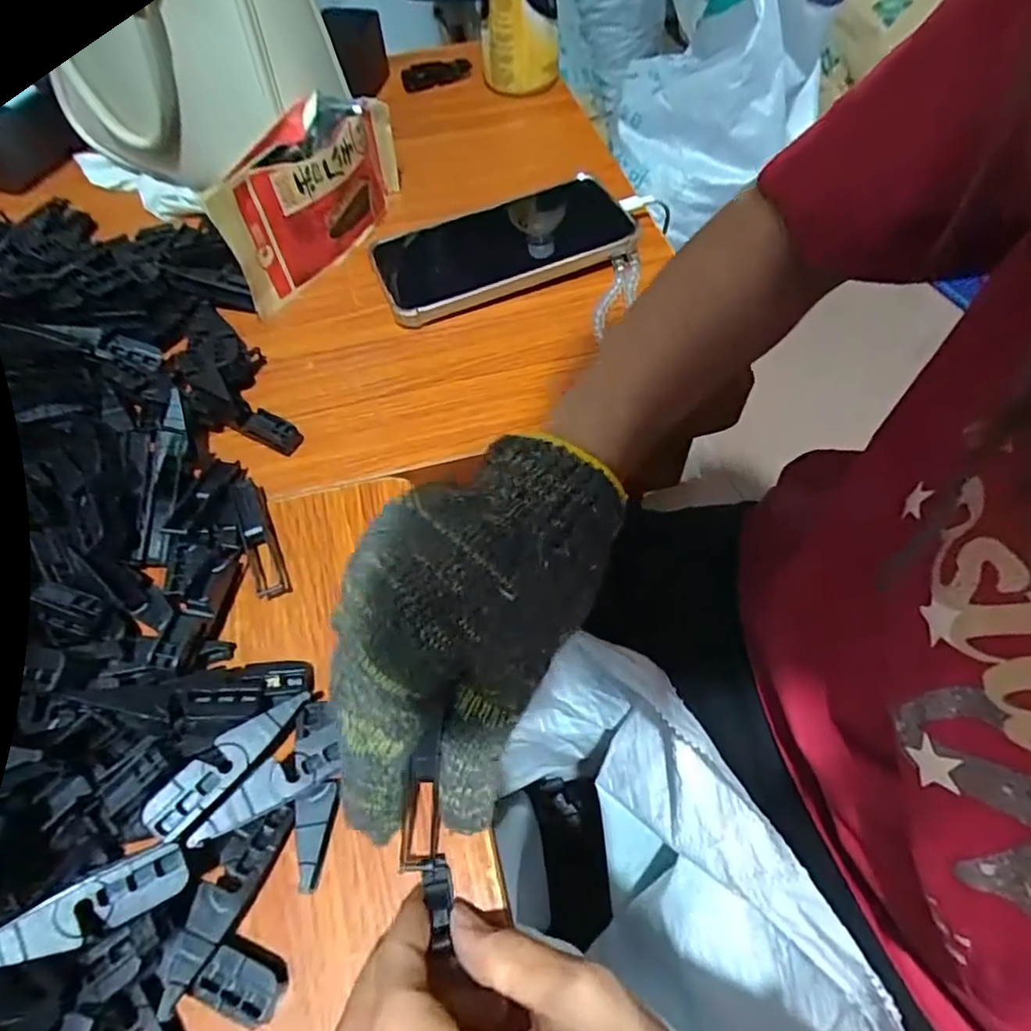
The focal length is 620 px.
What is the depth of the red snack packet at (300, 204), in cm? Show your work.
Edges: (242, 271), (388, 126)
Actual size ≈ 13.8 cm
Size in the image = sqrt((388 - 242)^2 + (271 - 126)^2) = 206 px
Depth = focal length * actual size / size in the image = 620 * 13.8 / 206 = 41.5 cm
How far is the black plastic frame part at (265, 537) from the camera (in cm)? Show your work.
Edges: (241, 477), (278, 597)
Actual size ≈ 6.1 cm
Size in the image = sqrt((278 - 241)^2 + (597 - 477)^2) = 126 px
Depth = focal length * actual size / size in the image = 620 * 6.1 / 126 = 30.0 cm
